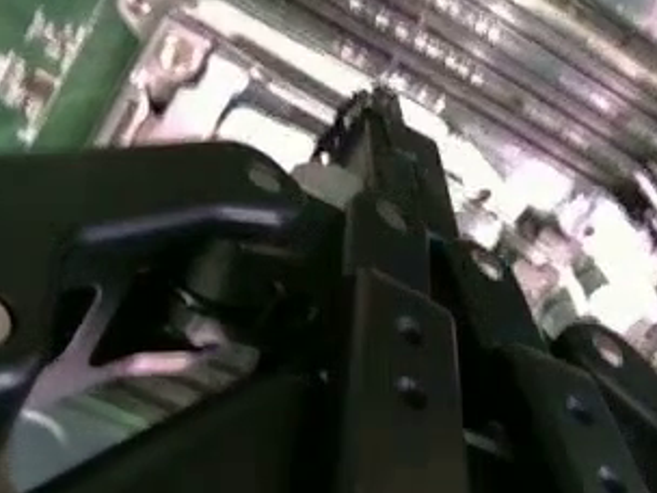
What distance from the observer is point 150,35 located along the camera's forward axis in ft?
0.612

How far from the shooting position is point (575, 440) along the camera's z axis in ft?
0.285

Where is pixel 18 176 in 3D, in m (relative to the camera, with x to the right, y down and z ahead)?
(-0.033, -0.007, 0.090)

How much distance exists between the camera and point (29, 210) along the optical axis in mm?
87

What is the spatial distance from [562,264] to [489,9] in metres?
0.077

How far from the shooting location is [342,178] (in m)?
0.133

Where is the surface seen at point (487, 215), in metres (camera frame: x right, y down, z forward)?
(0.041, -0.008, 0.220)

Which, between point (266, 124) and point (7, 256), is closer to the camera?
point (7, 256)

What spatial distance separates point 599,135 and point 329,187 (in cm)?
10.3

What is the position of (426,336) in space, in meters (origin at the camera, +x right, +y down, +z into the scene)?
(0.011, 0.010, 0.094)

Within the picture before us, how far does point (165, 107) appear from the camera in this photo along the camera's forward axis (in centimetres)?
19.4

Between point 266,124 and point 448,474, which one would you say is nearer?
point 448,474

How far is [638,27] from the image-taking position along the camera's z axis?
0.631 ft

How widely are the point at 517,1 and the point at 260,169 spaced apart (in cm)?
9.8

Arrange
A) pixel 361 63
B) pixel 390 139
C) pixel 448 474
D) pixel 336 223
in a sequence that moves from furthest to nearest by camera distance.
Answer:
pixel 361 63 > pixel 390 139 > pixel 336 223 > pixel 448 474

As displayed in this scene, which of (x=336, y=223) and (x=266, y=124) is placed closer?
(x=336, y=223)

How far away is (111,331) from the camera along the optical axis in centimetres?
10.3

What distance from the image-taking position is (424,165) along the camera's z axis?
0.144 metres

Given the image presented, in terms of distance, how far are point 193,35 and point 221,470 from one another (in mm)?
129

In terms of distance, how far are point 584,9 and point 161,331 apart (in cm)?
12.9

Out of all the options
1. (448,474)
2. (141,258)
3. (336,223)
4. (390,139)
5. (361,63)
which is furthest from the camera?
(361,63)

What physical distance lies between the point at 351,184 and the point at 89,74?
3.55 inches

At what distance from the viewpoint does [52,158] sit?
9.5 cm
